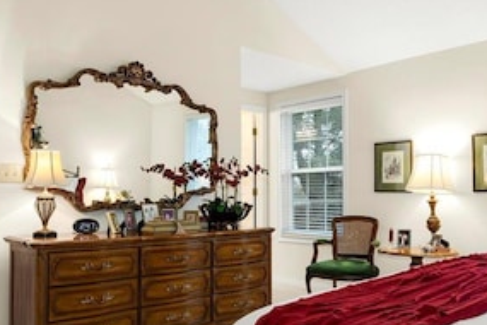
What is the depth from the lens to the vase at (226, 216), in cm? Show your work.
Opposite edges: (199, 209), (253, 207)
Actual size across the view ≈ 38.4 cm
Size in pixels = √((253 - 199)² + (209 - 207)²) = 54 px
Focal length ≈ 540 px
Distance = focal length × actual size / size in pixels = 540 × 38.4 / 54 = 384.0 cm
